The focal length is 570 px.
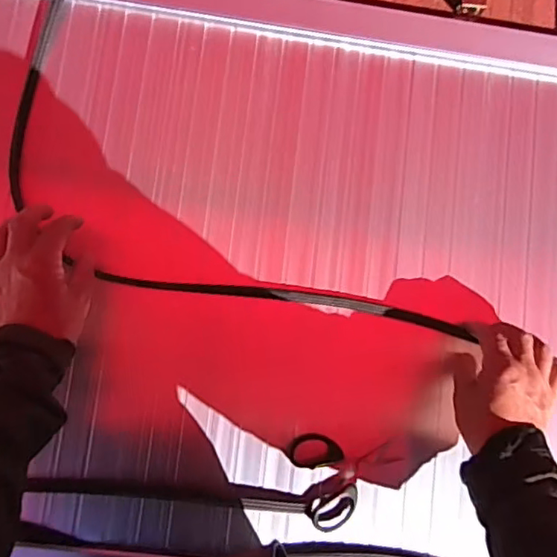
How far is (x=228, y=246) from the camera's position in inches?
22.90

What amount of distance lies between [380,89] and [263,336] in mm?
299

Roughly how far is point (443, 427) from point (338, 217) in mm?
242

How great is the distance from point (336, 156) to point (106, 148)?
0.24 meters

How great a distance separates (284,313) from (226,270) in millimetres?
74

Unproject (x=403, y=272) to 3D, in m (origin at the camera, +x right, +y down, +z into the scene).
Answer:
(0.129, -0.008, 0.606)

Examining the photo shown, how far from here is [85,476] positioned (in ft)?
1.78

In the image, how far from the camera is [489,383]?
0.53 meters

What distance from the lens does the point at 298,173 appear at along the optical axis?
599mm

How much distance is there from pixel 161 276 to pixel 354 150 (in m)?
0.25

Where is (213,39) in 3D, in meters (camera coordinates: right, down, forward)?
(-0.073, -0.261, 0.598)

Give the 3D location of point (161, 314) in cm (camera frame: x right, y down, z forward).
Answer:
(-12.0, 3.5, 56.4)

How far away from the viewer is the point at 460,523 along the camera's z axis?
1.942 ft

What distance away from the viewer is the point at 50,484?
0.54m

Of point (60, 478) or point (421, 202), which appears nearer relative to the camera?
point (60, 478)

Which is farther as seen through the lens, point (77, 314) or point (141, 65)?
point (141, 65)

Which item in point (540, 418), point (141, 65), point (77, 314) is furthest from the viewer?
point (141, 65)

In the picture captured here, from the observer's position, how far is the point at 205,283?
0.57m

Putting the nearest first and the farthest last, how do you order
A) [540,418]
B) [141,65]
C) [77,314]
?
[77,314]
[540,418]
[141,65]

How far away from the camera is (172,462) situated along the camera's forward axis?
558mm

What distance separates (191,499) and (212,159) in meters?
0.34

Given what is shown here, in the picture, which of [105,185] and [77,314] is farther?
[105,185]

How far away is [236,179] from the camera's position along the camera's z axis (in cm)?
58.9
